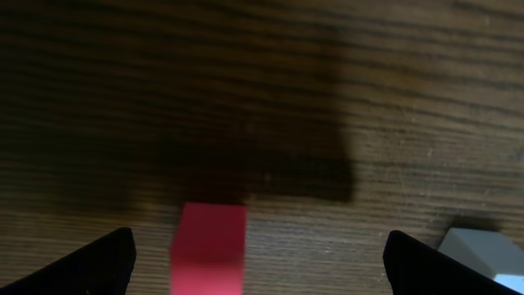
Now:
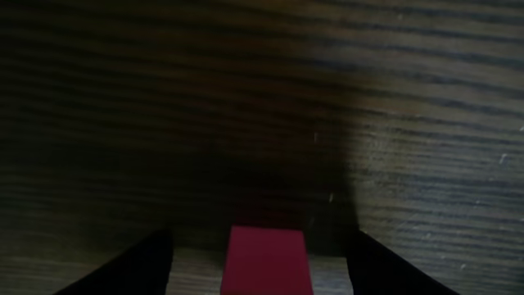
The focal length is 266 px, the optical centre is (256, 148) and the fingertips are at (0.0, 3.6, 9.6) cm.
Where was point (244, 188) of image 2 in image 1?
[195, 168]
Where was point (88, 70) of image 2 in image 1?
[57, 70]
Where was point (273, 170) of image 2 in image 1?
[218, 154]
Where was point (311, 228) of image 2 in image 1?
[254, 202]
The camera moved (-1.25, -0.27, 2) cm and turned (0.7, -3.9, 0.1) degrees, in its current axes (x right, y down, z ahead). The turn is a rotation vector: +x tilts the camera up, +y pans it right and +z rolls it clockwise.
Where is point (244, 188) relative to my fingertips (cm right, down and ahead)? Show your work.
Match in image 1: (195, 168)
Lens distortion: small
Corrected for the turn = (195, 168) rotated by (-0.7, 3.9, -0.1) degrees = (214, 171)
Shift in x = 214 - 244 = -30 px
Pixels from centre = 214 - 256 = -42 px
Depth = (focal length · move right - pixels from centre · move ahead) / shift = (266 · (-1.25) - (-42) · 2) / (-30) = (-332.5 - (-84)) / (-30) = -248.5 / (-30) = 8.3 cm
Right of the camera = (x - centre x) · depth / focal length = (244 - 256) · 8.3 / 266 = -0.4 cm
Down from the camera = (y - centre y) · depth / focal length = (188 - 148) · 8.3 / 266 = 1.2 cm
Offset = (right, down, depth) - fingertips = (-0.4, 1.2, 8.3) - (0.0, 3.6, 9.6) = (-0.4, -2.4, -1.3) cm
Would the fingertips close on that exact spot? no
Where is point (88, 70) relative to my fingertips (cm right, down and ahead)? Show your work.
Match in image 1: (57, 70)
Lens distortion: small
Corrected for the turn = (57, 70) rotated by (-0.7, 3.9, -0.1) degrees = (84, 77)
Shift in y = 77 - 70 = 7 px, too small to triangulate
Depth by eye ≈ 7.7 cm
Right of the camera = (x - centre x) · depth / focal length = (88 - 256) · 7.7 / 266 = -4.9 cm
Down from the camera = (y - centre y) · depth / focal length = (70 - 148) · 7.7 / 266 = -2.3 cm
Offset = (right, down, depth) - fingertips = (-4.9, -2.3, 7.7) - (0.0, 3.6, 9.6) = (-4.9, -5.9, -1.9) cm
Would the fingertips close on that exact spot? no
